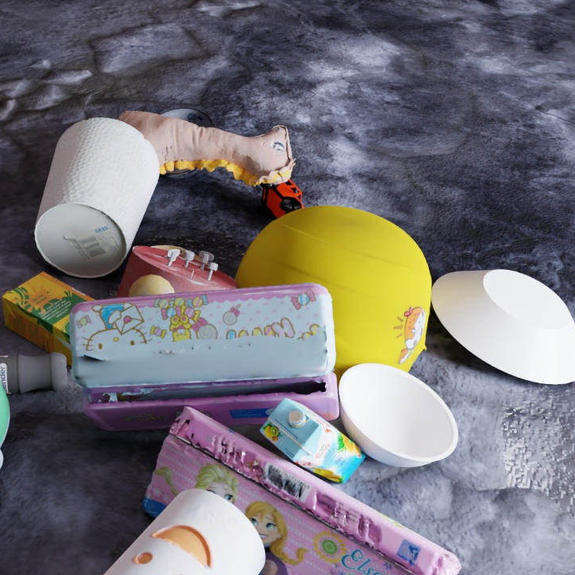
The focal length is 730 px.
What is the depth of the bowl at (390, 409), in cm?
65.1
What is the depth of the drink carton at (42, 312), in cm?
74.5
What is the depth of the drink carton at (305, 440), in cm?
58.4
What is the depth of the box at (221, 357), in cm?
59.7
